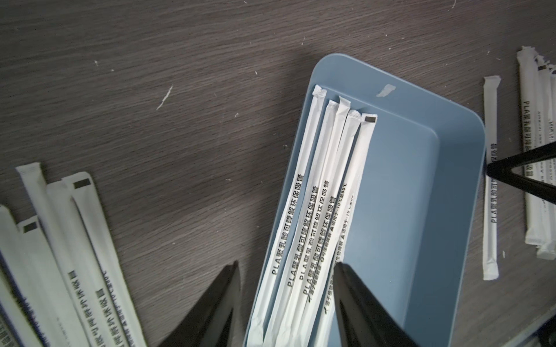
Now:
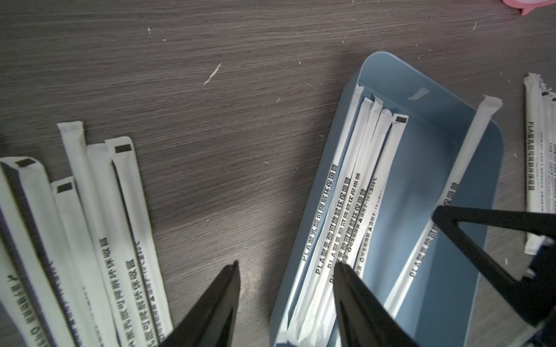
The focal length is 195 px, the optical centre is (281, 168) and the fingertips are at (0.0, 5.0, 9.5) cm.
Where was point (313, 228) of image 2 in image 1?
[282, 241]
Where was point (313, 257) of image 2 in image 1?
[284, 270]
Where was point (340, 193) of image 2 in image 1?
[308, 203]
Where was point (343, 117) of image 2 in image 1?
[305, 124]
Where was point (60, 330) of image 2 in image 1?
out of view
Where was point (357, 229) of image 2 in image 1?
[329, 238]
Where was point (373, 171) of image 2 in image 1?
[343, 176]
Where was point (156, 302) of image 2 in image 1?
[129, 326]
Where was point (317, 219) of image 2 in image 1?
[286, 231]
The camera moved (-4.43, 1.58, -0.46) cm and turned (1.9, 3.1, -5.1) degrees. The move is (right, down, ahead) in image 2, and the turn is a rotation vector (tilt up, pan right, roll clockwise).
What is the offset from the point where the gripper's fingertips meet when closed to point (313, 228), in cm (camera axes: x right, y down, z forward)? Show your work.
Match in image 1: (282, 241)
Lens distortion: small
Corrected for the turn = (282, 241) rotated by (-1.9, -3.1, 5.1) degrees = (265, 248)
Parallax in x = 265 - 313 = -48 px
Pixels from centre = 265 - 281 = -16 px
Depth = (focal length × move right - pixels from centre × move ahead) / parallax = (195 × (-4.43) - (-16) × (-0.46)) / (-48) = (-863.85 - 7.36) / (-48) = -871.21 / (-48) = 18.2 cm
Right of the camera ≈ 3.0 cm
Down from the camera ≈ 5.2 cm
From the fingertips = (right, down, depth) - fingertips = (3.0, 5.2, 18.2) - (0.0, 5.0, 9.5) = (3.0, 0.2, 8.7) cm
Between the fingers? no
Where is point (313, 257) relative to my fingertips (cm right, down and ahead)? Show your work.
Match in image 1: (284, 270)
Lens distortion: small
Corrected for the turn = (284, 270) rotated by (-1.9, -3.1, 5.1) degrees = (264, 278)
Parallax in x = 264 - 313 = -49 px
Pixels from centre = 264 - 281 = -17 px
Depth = (focal length × move right - pixels from centre × move ahead) / parallax = (195 × (-4.43) - (-17) × (-0.46)) / (-49) = (-863.85 - 7.82) / (-49) = -871.67 / (-49) = 17.8 cm
Right of the camera ≈ 2.9 cm
Down from the camera ≈ 7.7 cm
From the fingertips = (right, down, depth) - fingertips = (2.9, 7.7, 17.8) - (0.0, 5.0, 9.5) = (2.9, 2.7, 8.3) cm
Between the fingers? no
